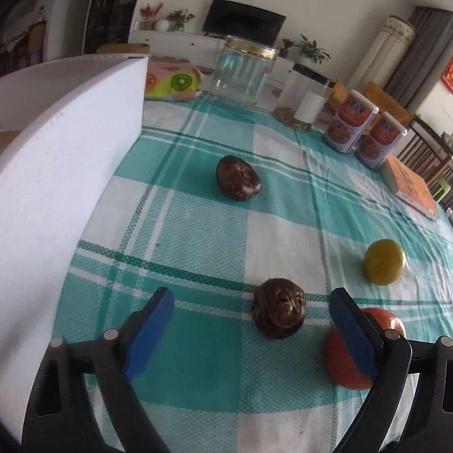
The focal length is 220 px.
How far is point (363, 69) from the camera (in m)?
1.709
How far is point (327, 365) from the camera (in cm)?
13.3
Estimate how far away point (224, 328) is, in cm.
13.8
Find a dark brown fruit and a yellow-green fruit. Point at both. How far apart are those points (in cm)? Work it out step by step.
Dark brown fruit: pixel (237, 178), depth ≈ 18.9 cm
Yellow-green fruit: pixel (384, 257), depth ≈ 18.8 cm
Difference in the image plane ≈ 16.6 cm
Depth difference = 18.9 - 18.8 = 0.1 cm
Distance = sqrt(difference in the image plane^2 + depth difference^2) = sqrt(16.6^2 + 0.1^2) = 16.6 cm
